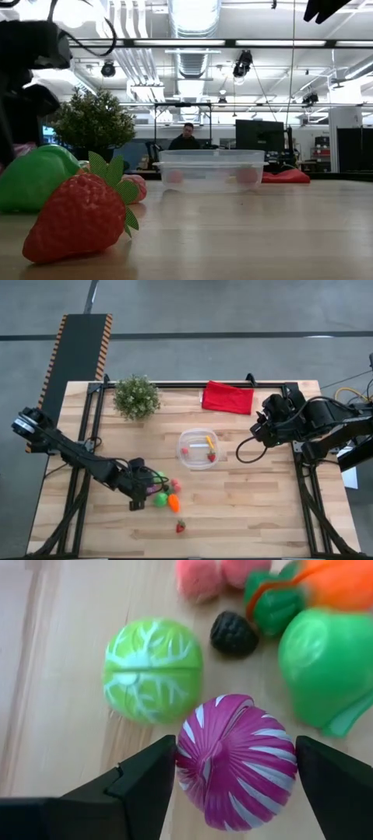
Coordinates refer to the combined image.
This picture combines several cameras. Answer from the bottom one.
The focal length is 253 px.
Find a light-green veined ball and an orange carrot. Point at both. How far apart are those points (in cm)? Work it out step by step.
Light-green veined ball: pixel (153, 671), depth ≈ 10.8 cm
Orange carrot: pixel (351, 582), depth ≈ 12.3 cm
Offset in the image plane ≈ 10.5 cm
Depth offset = 12.3 - 10.8 = 1.5 cm
Total distance = √(offset in the image plane² + depth offset²) = √(10.5² + 1.5²) = 10.6 cm
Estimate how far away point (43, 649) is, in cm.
15.1
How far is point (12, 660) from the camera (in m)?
0.149
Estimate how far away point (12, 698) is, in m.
0.146
